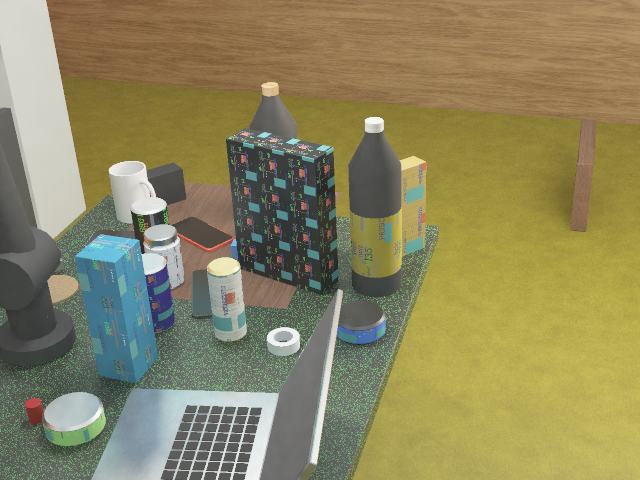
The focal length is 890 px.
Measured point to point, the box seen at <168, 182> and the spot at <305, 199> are 0.50 m apart.
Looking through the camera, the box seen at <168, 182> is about 1.88 m away.
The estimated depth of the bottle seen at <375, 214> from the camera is 1.48 m.
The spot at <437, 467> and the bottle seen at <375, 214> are 0.85 m apart.
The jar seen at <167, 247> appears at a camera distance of 1.56 m.
